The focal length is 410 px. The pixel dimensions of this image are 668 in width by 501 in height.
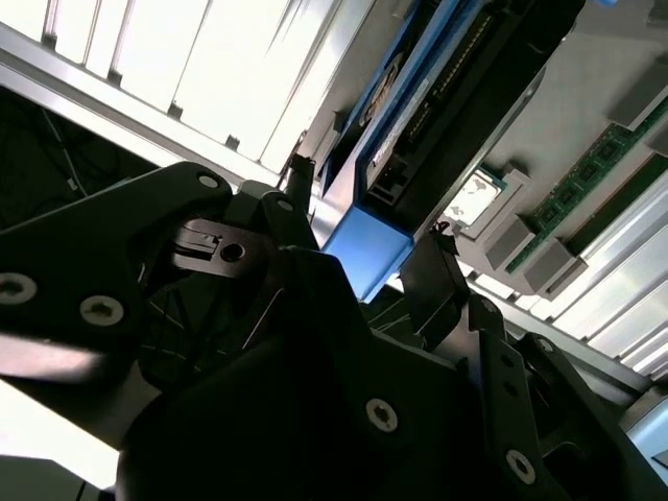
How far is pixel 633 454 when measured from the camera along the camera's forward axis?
0.091m

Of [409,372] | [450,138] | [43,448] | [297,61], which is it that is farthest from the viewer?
[297,61]

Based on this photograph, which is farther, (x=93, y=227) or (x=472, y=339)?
(x=472, y=339)

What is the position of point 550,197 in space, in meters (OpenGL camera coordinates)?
(0.141, 0.033, -0.264)

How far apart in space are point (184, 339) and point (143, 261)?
1.472 meters

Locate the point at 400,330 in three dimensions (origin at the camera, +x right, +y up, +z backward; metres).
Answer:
(0.236, -0.284, -1.432)

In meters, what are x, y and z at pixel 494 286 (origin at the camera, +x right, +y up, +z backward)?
(0.123, -0.029, -0.314)

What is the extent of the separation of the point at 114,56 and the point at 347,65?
0.139 metres

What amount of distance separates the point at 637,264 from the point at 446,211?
0.525ft

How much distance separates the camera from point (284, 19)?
0.230m

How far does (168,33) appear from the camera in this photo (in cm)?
23.6

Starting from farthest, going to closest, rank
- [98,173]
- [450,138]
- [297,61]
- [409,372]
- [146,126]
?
[98,173]
[146,126]
[297,61]
[450,138]
[409,372]

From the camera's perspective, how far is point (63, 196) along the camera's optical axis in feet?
3.937

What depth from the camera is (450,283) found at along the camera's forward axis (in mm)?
126

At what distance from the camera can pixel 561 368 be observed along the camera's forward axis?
109 mm

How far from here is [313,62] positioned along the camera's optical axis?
24.1 cm

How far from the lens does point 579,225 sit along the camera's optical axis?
277mm

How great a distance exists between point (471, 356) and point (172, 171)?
3.29 inches

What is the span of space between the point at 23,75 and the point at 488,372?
0.305 metres

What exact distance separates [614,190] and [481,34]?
222mm

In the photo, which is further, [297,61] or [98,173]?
[98,173]

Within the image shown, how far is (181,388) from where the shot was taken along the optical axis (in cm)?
6.4
